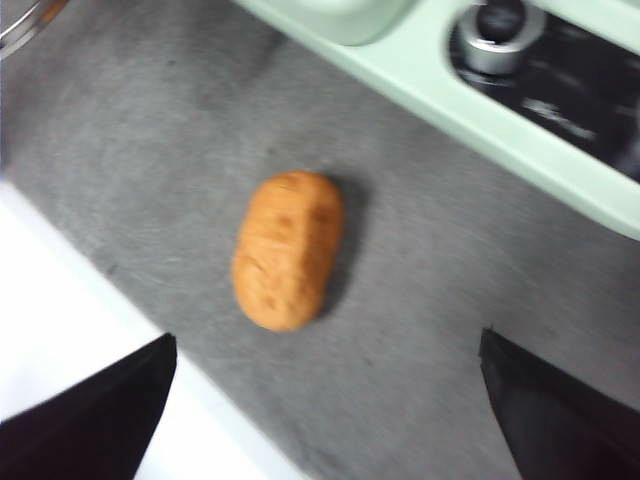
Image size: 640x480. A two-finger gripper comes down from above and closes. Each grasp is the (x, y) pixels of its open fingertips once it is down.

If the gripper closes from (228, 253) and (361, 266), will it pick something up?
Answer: Yes

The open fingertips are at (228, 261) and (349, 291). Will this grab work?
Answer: Yes

